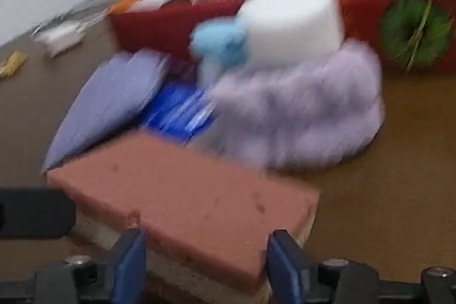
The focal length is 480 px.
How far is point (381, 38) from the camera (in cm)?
34.2
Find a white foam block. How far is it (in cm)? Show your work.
Position in the image: (292, 21)
Edges: (246, 34), (340, 11)
Apparent span = √((340 - 246)² + (34 - 11)²) = 97 px
Actual span ≈ 5.7 cm
Distance from the camera = focal length · actual span / apparent span = 480 · 5.7 / 97 = 28.2 cm
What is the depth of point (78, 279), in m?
0.094
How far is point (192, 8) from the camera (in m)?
0.406
